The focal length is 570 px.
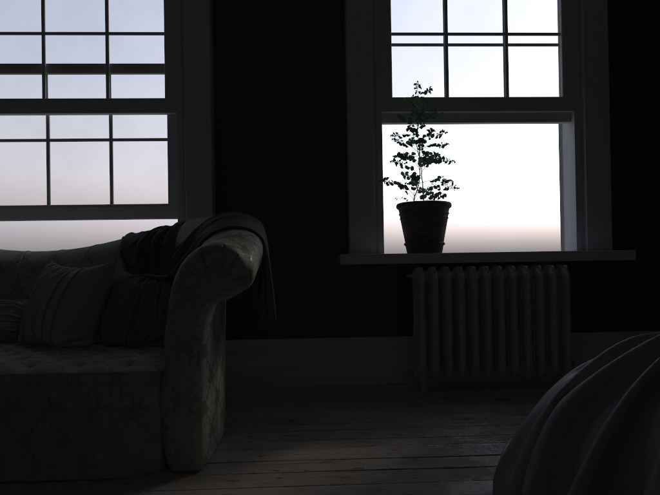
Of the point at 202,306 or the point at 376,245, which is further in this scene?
the point at 376,245

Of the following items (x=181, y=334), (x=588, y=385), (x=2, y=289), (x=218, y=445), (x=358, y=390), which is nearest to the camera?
(x=588, y=385)

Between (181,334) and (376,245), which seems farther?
(376,245)

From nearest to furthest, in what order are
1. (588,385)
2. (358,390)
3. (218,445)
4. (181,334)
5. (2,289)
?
(588,385) < (181,334) < (218,445) < (2,289) < (358,390)

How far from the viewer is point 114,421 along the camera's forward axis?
2.34 metres

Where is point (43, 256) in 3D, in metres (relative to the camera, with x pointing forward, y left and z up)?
(3.40, 1.70, 0.02)

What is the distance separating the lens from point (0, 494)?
2.16m

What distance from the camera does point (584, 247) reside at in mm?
4027

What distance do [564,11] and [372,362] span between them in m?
2.82

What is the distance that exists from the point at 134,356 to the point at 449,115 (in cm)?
270

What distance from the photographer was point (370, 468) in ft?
7.76

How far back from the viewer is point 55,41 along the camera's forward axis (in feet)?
12.8

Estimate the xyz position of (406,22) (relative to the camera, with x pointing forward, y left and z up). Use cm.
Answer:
(400, -54, 166)

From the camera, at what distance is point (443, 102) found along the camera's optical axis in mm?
3984

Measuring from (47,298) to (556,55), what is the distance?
365 cm

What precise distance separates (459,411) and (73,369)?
2.04 meters

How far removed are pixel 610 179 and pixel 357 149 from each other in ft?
5.85

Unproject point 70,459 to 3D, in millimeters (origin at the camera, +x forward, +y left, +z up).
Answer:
(2289, 1039, -802)

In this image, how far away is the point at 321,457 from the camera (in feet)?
8.20

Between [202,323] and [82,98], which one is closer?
[202,323]

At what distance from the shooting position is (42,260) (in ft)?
11.0

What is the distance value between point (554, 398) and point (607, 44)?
3.36 meters

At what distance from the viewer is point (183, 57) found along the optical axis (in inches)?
155
